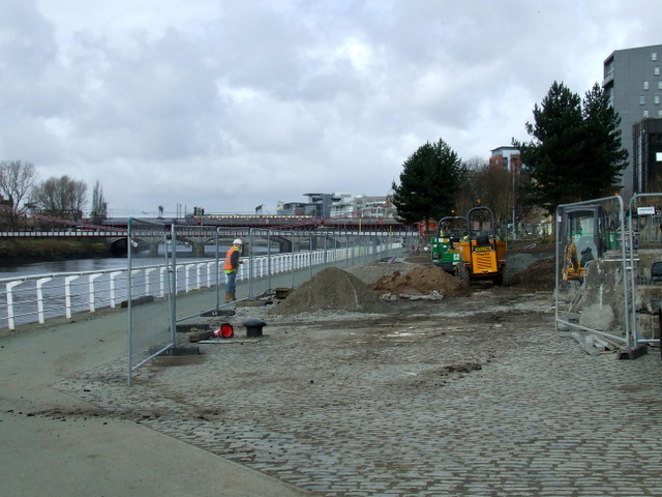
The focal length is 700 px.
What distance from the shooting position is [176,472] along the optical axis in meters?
5.34

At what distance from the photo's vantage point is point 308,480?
5.08 meters

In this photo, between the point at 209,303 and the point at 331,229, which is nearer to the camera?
the point at 209,303

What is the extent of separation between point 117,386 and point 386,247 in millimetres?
53950

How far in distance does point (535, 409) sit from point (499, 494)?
248 cm

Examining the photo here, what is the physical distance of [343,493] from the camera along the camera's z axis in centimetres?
481

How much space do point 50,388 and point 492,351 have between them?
6289mm

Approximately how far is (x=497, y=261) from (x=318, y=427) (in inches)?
735

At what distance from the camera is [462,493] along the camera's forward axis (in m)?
4.74

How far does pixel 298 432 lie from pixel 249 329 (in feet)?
21.3

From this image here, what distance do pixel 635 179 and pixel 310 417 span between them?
255ft

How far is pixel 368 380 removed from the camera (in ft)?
28.7

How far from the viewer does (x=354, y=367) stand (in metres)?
9.67

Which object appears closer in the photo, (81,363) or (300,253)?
(81,363)

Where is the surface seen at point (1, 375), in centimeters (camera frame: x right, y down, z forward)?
(-442, 170, 935)

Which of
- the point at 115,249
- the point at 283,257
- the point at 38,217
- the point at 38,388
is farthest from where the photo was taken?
the point at 38,217

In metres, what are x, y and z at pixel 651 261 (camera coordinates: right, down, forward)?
(5.06, 0.20, 11.02)

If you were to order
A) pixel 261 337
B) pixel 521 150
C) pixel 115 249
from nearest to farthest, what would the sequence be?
pixel 261 337, pixel 521 150, pixel 115 249

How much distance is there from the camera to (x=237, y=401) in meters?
7.73

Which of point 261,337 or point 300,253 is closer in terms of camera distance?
point 261,337

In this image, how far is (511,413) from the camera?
6.86 m

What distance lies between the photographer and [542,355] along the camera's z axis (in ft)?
33.3

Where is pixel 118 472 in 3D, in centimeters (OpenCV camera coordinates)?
(-164, 173, 538)
